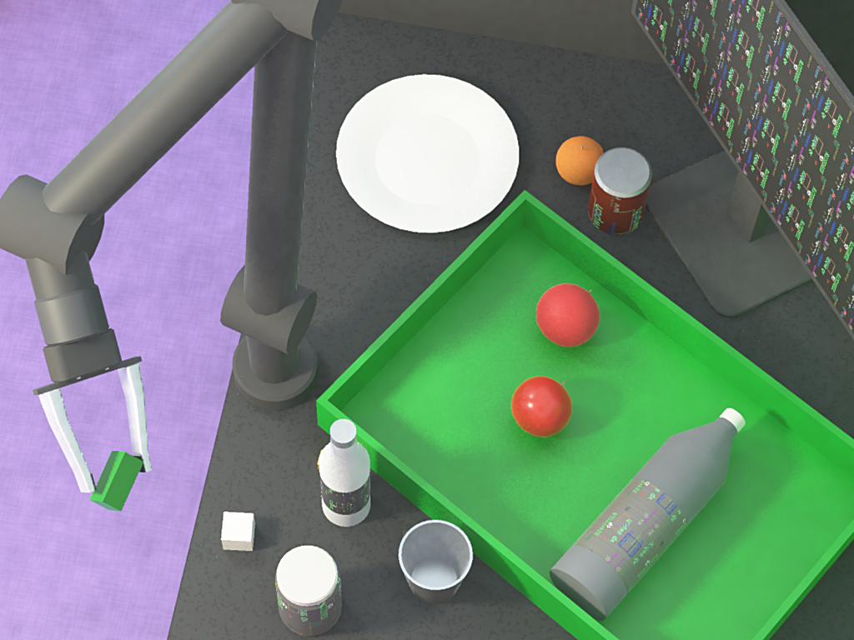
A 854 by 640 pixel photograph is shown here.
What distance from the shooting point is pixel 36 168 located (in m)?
3.690

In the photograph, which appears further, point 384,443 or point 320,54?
point 320,54

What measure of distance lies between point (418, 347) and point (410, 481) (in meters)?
0.219

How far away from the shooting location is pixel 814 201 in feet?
8.501

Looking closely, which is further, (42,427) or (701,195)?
(42,427)

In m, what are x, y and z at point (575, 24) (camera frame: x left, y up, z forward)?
(-0.202, 0.401, 2.947)

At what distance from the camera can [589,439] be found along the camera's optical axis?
2744 mm

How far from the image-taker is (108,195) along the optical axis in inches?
87.78

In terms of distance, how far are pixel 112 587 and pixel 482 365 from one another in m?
0.880

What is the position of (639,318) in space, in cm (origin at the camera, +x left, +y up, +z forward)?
(-27.5, 0.2, 282.0)

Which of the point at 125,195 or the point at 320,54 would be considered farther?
the point at 125,195

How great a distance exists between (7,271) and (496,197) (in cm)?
107.5

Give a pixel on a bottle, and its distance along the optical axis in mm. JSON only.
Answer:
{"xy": [646, 517], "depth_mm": 2606}

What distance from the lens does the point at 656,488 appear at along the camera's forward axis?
2.623 m

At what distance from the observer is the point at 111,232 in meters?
3.639

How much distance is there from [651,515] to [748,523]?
0.521ft

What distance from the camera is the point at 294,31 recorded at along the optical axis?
2.161 m

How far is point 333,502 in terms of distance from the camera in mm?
2625
